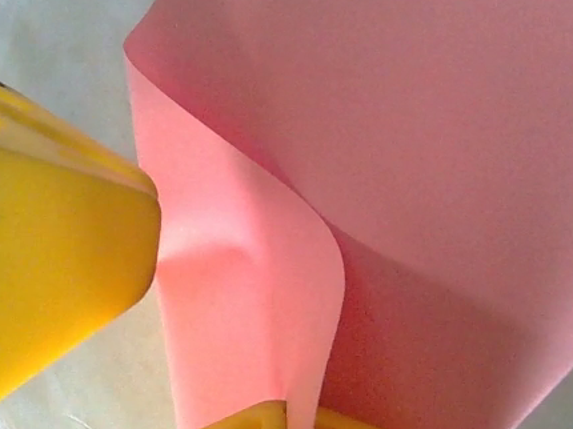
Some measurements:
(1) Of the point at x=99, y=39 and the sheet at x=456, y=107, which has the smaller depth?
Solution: the sheet at x=456, y=107
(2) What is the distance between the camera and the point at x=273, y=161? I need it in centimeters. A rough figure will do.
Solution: around 9 centimeters
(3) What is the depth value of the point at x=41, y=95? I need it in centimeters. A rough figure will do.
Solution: around 14 centimeters
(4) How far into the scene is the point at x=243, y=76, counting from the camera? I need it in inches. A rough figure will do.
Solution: around 4 inches
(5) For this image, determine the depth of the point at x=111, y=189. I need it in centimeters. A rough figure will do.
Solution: around 6 centimeters
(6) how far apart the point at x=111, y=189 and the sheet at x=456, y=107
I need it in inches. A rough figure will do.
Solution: around 2 inches
